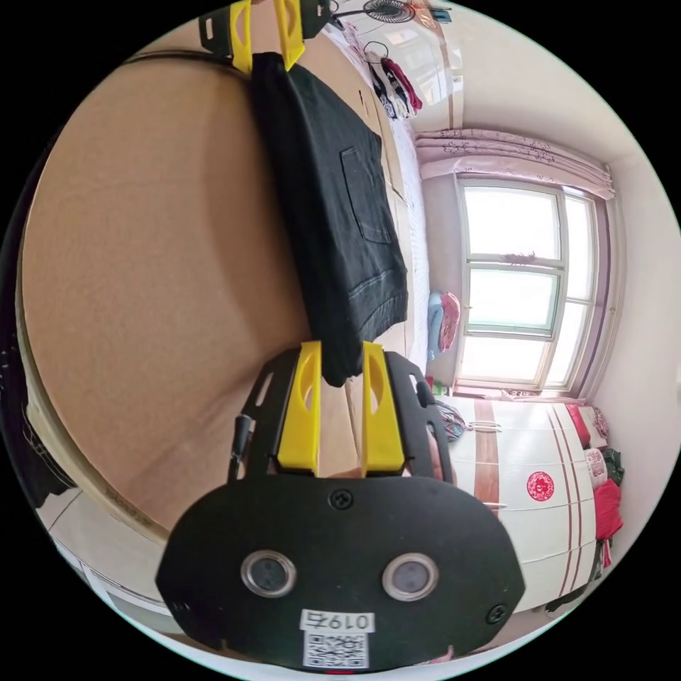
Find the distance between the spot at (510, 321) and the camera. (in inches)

78.8 inches

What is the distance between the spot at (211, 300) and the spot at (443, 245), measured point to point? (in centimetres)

236.2 centimetres

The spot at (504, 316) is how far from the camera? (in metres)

2.016 metres

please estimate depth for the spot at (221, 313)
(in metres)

0.114 metres

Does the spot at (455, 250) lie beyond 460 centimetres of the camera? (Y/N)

N

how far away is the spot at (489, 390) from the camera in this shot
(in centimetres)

228.8 centimetres

